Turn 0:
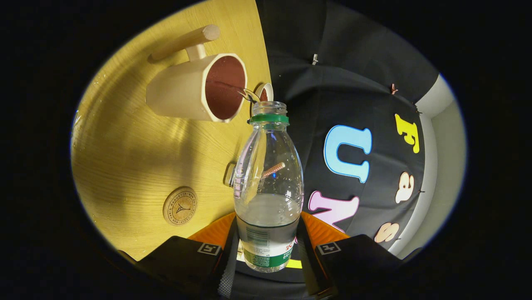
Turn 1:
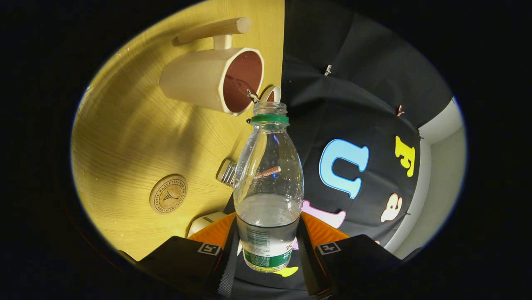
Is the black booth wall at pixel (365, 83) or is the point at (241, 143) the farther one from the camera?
The black booth wall at pixel (365, 83) is more distant.
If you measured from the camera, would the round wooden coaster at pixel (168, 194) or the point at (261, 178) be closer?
That's the point at (261, 178).
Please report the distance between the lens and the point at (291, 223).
About 9.8 cm.
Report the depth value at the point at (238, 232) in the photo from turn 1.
I'd estimate 10.7 cm.
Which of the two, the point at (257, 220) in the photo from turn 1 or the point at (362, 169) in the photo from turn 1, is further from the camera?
The point at (362, 169) in the photo from turn 1, by depth.
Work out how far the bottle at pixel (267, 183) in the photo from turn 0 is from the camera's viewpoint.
9.5 cm from the camera.
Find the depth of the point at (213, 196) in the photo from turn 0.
It's roughly 38.0 cm from the lens.
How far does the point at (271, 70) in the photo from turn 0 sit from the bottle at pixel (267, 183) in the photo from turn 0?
The distance is about 103.7 cm.
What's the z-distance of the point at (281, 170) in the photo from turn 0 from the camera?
About 9.6 cm from the camera.
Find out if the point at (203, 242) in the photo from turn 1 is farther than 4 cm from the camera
Yes
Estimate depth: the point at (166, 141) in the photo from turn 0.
Looks like 19.1 cm.
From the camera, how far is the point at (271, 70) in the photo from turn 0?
Depth: 82.6 cm.
